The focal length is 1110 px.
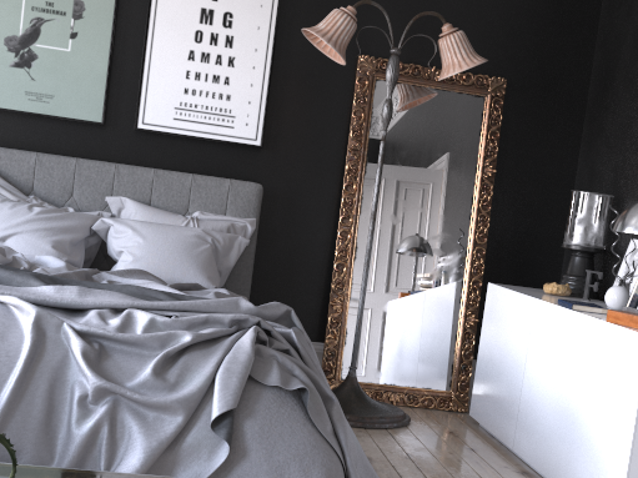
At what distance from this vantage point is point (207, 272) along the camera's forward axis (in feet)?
20.8

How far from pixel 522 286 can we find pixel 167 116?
256 cm

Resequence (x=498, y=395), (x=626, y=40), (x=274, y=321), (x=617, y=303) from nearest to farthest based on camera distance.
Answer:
1. (x=274, y=321)
2. (x=617, y=303)
3. (x=498, y=395)
4. (x=626, y=40)

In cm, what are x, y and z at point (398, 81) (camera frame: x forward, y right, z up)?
(714, 51, 100)

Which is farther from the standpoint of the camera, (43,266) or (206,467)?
(43,266)

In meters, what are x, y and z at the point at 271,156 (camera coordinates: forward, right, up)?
(7.12, -0.30, 0.52)

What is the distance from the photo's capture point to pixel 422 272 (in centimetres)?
713

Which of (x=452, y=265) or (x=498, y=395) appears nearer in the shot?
(x=498, y=395)

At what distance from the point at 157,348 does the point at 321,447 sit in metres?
0.75

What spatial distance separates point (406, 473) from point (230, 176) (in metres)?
2.57

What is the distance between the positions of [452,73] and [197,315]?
2510mm

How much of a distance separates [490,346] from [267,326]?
231 cm

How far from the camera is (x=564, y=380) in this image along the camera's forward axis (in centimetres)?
527

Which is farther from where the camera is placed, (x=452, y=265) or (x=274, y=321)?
(x=452, y=265)

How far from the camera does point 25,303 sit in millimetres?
4409

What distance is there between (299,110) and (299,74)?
225mm

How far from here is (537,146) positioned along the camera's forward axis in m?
7.32

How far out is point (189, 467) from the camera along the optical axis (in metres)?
4.23

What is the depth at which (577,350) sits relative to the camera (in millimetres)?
5159

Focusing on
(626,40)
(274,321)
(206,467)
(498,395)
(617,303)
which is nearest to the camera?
(206,467)

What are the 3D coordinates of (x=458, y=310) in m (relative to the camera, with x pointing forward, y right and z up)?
(7.15, 0.91, -0.46)

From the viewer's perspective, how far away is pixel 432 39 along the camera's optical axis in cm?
651

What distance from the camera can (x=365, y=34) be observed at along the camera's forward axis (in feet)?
23.4
